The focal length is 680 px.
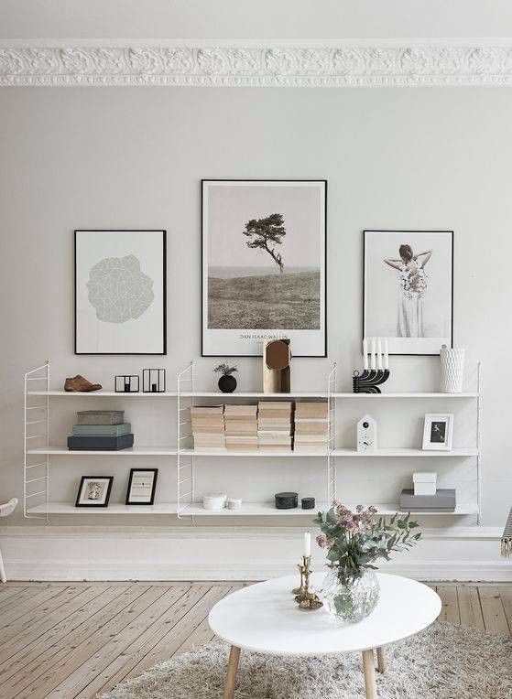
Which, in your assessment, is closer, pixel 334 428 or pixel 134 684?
pixel 134 684

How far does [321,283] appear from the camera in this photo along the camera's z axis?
163 inches

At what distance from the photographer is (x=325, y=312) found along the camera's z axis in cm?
415

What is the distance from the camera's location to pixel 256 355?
4.16 metres

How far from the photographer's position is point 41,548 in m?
4.16

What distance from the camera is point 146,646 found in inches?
123

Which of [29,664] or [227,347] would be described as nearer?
[29,664]

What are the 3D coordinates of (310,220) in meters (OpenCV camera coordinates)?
(0.34, -0.79, 4.16)

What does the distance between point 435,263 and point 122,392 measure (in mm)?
2054

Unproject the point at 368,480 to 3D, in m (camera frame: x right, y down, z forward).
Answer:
(0.69, 0.80, 4.16)

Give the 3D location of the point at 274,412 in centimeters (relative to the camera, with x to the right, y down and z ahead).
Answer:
(11, 37, 399)

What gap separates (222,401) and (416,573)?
1557 mm

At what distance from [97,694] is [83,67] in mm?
3450

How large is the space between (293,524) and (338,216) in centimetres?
191

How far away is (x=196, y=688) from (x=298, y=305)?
2.24m

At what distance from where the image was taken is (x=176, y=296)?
4.18 metres

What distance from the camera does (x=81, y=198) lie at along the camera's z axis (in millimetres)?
4207

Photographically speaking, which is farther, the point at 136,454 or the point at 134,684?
the point at 136,454

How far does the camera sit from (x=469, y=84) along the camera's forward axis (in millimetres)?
4125

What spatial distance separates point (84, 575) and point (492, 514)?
2.50m

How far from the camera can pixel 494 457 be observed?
4137mm
